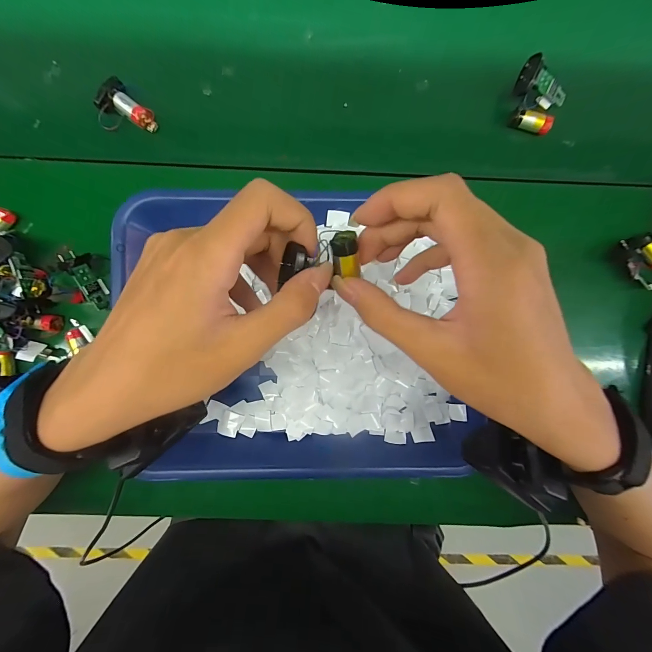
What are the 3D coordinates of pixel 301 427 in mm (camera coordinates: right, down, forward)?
(-24, 97, 296)

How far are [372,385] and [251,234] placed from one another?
0.202m

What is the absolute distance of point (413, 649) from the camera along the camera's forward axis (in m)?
0.215

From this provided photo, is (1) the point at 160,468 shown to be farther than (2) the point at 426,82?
No

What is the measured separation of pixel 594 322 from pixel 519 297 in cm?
28.1

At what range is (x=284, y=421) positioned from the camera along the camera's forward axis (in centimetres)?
29.7

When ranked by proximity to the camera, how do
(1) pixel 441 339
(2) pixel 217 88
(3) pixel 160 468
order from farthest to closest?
(2) pixel 217 88
(3) pixel 160 468
(1) pixel 441 339

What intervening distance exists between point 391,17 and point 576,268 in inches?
12.69

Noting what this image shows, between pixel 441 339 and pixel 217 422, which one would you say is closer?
pixel 441 339

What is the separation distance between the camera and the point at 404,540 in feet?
1.048

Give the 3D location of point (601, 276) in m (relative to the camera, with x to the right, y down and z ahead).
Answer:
(0.280, -0.051, 0.316)

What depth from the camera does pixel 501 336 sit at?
12.9 cm

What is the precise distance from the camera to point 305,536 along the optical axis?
30.5 centimetres

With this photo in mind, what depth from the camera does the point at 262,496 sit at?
1.110 ft

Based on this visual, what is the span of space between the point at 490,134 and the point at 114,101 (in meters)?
0.369

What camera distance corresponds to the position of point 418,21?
0.315 meters

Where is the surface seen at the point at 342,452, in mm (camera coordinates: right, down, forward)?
(15, 119, 291)

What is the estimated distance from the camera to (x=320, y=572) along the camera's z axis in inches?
10.59

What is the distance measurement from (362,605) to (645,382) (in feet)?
1.123

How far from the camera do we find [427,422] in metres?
0.304

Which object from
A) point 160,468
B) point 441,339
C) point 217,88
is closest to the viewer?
point 441,339

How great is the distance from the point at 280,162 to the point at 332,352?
19.7 cm

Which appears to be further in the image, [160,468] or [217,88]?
[217,88]
